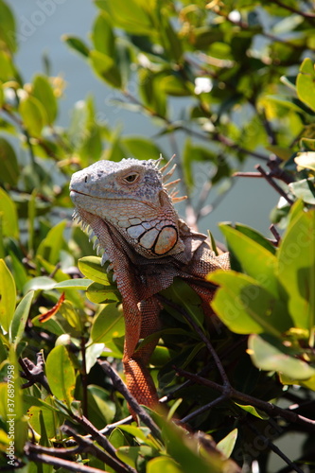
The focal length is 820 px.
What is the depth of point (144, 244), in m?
0.67
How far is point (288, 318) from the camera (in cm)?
50.0
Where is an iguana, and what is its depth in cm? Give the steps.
Pixel: (142, 250)
Edge pixels: (125, 159), (157, 401)
Size in the image = √((157 − 125)² + (401 − 159)²) = 244 px
True size ≈ 20.1 cm
Distance = focal length × true size ÷ size in the image = 820 × 20.1 ÷ 244 = 67.5 cm
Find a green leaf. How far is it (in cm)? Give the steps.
Pixel: (247, 305)
Edge pixels: (207, 278), (286, 329)
Size in the image = √((286 − 207)² + (329 − 278)²) = 94 px
True size ≈ 5.6 cm
Distance = focal length × true size ÷ size in the image = 820 × 5.6 ÷ 94 = 48.9 cm
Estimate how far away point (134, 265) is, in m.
0.69
